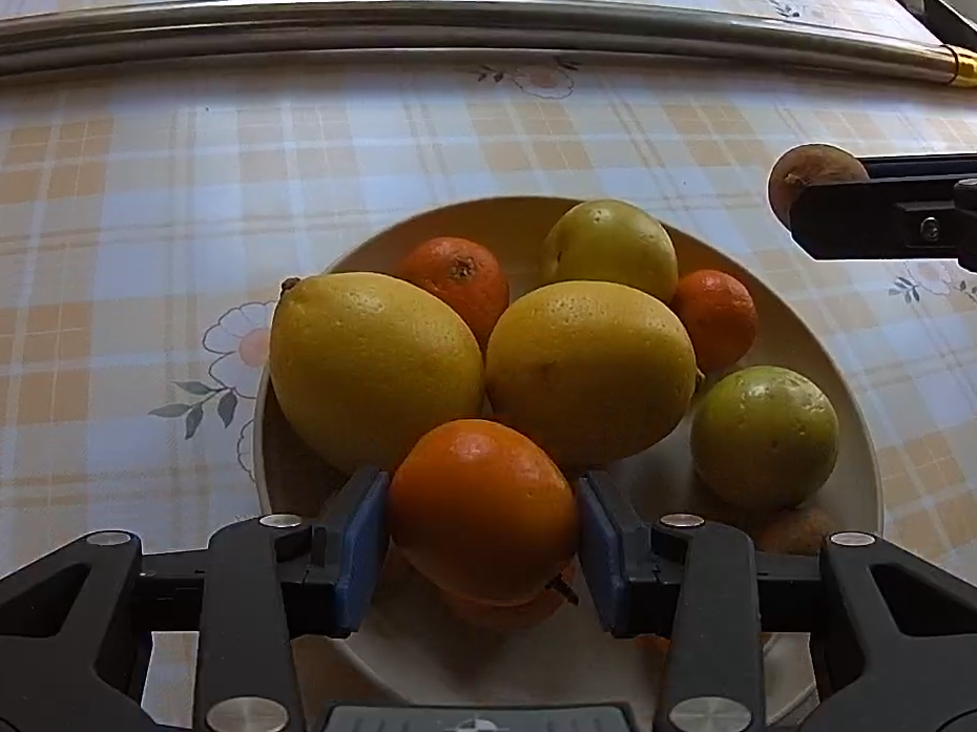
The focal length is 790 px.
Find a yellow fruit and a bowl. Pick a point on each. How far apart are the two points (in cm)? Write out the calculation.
Yellow fruit: pixel (373, 360), depth: about 19.4 cm
Bowl: pixel (414, 649), depth: about 18.8 cm
Gap in the image plane: about 7.5 cm
Depth gap = 19.4 - 18.8 = 0.6 cm
Distance = sqrt(gap in the image plane^2 + depth gap^2) = sqrt(7.5^2 + 0.6^2) = 7.5 cm
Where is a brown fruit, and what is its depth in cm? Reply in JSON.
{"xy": [805, 166], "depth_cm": 18.7}
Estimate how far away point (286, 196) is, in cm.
30.0
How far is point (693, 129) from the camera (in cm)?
38.2
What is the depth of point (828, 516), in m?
0.223
